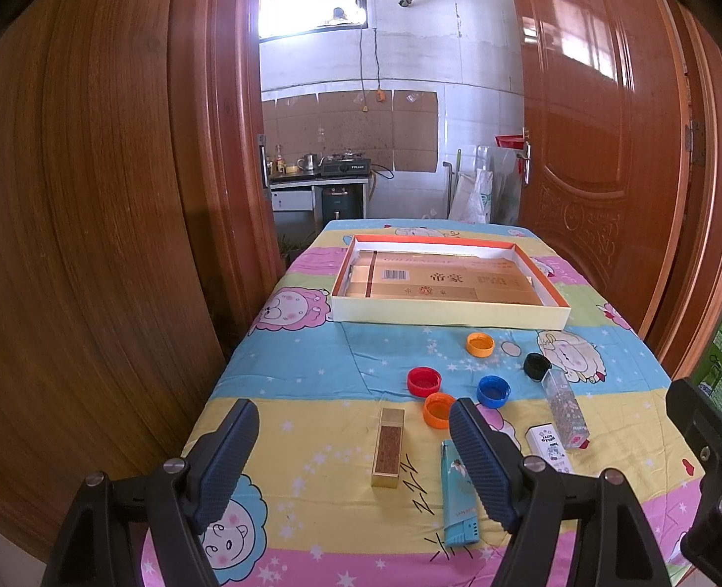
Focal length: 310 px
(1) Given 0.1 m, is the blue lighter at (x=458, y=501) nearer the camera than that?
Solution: Nope.
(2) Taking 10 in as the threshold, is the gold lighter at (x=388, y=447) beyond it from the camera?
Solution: Nope.
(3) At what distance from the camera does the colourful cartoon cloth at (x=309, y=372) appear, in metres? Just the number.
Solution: 0.278
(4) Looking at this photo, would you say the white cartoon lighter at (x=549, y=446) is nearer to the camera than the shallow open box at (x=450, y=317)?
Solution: Yep.
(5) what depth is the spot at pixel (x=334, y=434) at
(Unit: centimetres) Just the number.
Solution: 21.5
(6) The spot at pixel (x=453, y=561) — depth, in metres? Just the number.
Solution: 0.121
